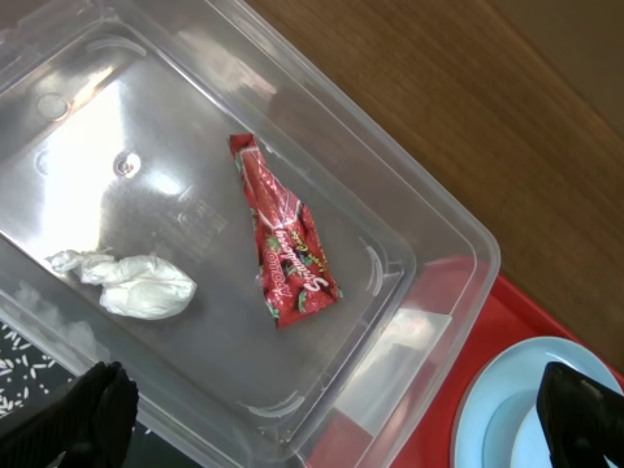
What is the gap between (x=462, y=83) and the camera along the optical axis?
0.388m

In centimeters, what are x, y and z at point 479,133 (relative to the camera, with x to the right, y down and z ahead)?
(15.6, -9.4, 38.4)

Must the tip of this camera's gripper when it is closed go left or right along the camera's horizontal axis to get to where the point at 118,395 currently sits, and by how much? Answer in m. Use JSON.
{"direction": "left", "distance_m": 0.046}

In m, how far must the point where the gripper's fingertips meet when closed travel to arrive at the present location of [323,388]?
0.219

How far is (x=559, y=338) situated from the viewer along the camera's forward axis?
338 mm

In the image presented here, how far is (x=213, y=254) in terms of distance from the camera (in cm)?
29.7

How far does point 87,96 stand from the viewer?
29.5 centimetres

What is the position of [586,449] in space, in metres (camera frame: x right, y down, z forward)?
(0.052, 0.041, 0.076)

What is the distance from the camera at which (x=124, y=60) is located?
0.305 meters

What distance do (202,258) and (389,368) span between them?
14.5 cm

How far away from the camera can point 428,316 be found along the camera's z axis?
261mm

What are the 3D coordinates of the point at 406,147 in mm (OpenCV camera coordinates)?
(82, -75, 360)

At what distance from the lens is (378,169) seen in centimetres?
26.0

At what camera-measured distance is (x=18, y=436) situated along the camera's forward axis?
0.216 feet

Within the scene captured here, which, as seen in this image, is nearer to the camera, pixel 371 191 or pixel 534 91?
pixel 371 191

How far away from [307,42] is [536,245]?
10.76 inches

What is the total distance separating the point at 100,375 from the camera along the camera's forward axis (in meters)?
0.087

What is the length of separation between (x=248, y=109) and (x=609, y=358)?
0.394 metres

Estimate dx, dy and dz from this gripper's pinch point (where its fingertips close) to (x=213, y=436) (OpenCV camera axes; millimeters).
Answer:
(-65, 91, 168)

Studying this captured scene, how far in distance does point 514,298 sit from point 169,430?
0.283 m

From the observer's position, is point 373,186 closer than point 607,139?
Yes

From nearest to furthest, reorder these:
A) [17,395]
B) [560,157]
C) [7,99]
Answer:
[17,395]
[7,99]
[560,157]

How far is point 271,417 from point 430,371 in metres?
0.125

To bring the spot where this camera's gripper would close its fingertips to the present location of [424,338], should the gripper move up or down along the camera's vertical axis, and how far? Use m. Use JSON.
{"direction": "down", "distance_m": 0.028}

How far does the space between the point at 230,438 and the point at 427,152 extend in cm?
27.0

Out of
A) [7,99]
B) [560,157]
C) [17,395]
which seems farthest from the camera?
[560,157]
